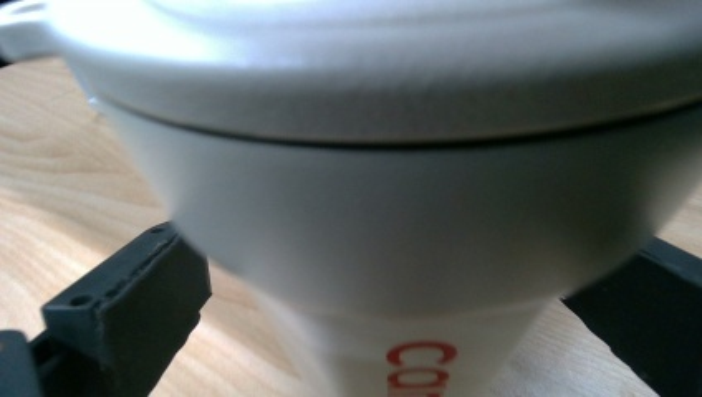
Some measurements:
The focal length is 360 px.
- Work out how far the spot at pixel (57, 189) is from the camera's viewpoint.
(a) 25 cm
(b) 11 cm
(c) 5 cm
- a
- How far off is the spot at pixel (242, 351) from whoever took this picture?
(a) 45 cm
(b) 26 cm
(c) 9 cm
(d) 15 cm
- d
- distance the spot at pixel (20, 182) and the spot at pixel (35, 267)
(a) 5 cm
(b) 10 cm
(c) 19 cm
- b
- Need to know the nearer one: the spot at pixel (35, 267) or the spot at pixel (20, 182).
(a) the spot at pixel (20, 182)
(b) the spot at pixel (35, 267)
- b
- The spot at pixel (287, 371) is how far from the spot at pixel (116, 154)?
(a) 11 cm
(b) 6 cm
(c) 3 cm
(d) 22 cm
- d
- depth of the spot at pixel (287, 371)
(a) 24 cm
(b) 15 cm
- b
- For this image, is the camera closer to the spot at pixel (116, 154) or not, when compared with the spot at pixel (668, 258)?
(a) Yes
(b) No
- b
